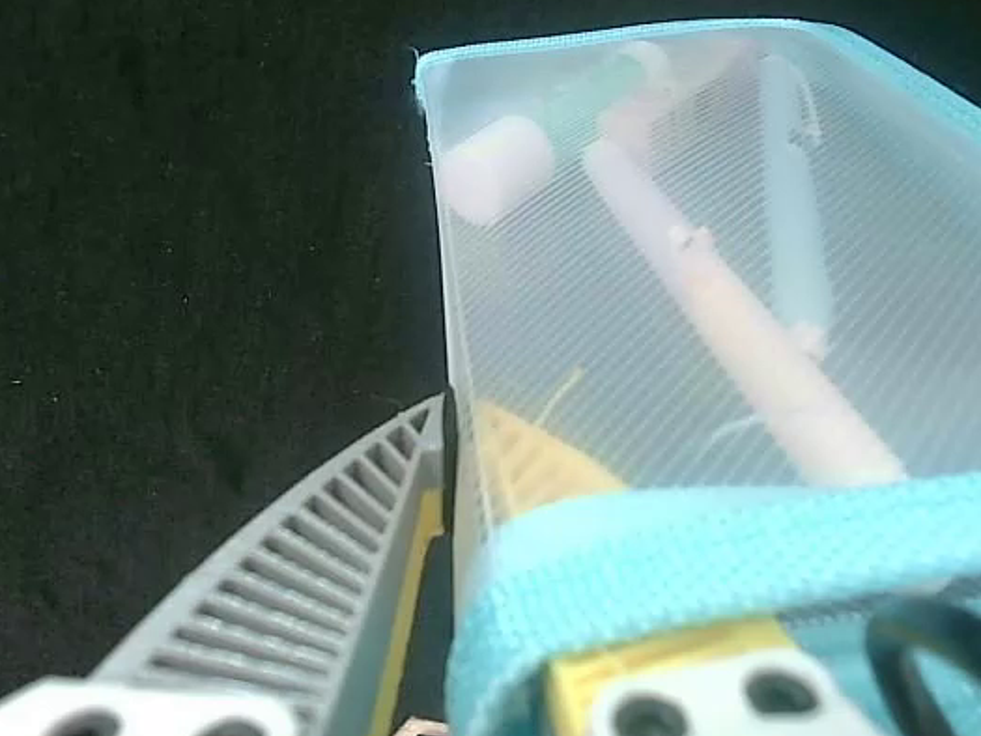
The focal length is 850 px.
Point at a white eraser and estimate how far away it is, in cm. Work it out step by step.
Location: (494, 167)
Edge pixels: (447, 202), (546, 136)
Size in pixels = sqrt((546 - 447)**2 + (202 - 136)**2) = 119 px
Actual size ~ 3.7 cm
Distance from the camera = focal length * actual size / size in pixels = 850 * 3.7 / 119 = 26.4 cm
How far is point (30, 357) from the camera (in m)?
0.280
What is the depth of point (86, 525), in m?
0.280
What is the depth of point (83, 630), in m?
0.281
